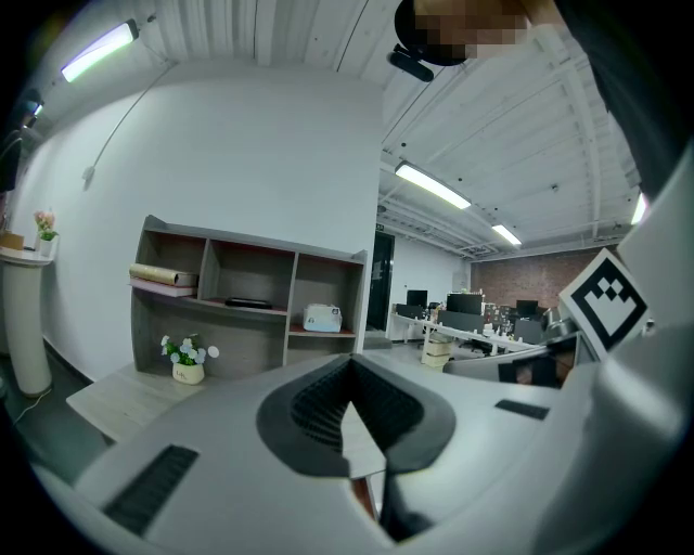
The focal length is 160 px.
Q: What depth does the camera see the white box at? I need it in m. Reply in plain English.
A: Looking through the camera, the white box is about 0.574 m away.
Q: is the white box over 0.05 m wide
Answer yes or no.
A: yes
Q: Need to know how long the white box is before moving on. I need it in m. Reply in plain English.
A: Measured along its longest side, the white box is about 0.137 m.
